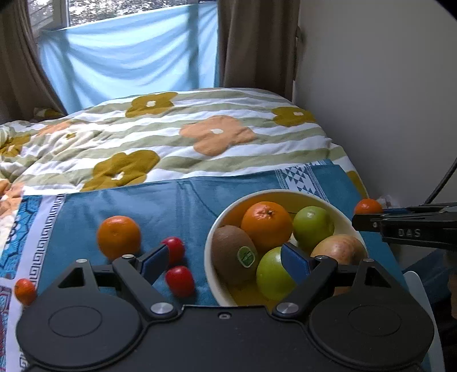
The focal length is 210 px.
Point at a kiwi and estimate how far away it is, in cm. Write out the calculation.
Location: (234, 253)
Edges: (221, 227), (245, 281)
Size in the image = √((245 − 221)² + (281 − 227)²) = 59 px
Actual size ≈ 6.3 cm
Distance from the camera = focal length × actual size / size in the image = 210 × 6.3 / 59 = 22.4 cm
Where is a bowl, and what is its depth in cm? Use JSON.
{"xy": [292, 200], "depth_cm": 28.7}
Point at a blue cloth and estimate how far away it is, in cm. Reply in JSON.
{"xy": [162, 49], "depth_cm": 113.2}
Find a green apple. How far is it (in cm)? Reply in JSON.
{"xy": [313, 224], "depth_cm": 23.2}
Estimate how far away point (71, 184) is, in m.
0.63
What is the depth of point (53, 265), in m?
0.22
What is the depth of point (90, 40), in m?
0.92
